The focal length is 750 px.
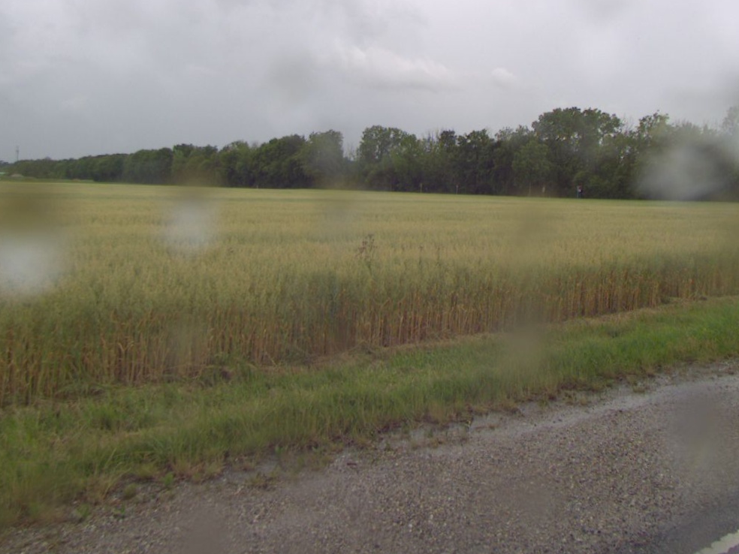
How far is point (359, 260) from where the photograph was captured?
31.3 feet

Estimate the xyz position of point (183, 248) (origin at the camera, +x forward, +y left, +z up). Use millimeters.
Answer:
(10401, 2582, 398)

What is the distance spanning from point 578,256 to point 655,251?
2.17 metres

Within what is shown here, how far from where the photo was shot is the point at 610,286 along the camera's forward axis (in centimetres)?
1217

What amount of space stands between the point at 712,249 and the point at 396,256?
710 cm

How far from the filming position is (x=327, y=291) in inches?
337

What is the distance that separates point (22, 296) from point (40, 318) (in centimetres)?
24

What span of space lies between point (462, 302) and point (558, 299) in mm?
1973

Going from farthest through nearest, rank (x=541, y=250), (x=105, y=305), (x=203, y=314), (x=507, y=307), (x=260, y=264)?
(x=541, y=250) > (x=507, y=307) > (x=260, y=264) > (x=203, y=314) > (x=105, y=305)

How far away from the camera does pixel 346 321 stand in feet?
28.9

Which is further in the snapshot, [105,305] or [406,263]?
[406,263]

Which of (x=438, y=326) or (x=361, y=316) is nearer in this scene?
(x=361, y=316)

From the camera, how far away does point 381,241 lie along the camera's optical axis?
1222 cm

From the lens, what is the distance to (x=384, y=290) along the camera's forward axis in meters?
9.08

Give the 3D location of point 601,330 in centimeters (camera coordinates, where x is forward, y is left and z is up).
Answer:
(955, -295, -64)

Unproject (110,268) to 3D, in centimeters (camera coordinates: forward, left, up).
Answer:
(829, 287, 10)

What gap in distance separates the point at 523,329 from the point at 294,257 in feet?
10.4

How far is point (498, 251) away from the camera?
11623 mm

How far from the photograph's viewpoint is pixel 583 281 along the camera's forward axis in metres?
11.7

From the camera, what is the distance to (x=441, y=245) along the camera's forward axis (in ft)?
40.5

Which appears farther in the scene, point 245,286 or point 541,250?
point 541,250

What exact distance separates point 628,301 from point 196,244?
7.05m

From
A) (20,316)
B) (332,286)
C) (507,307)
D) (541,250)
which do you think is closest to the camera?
(20,316)
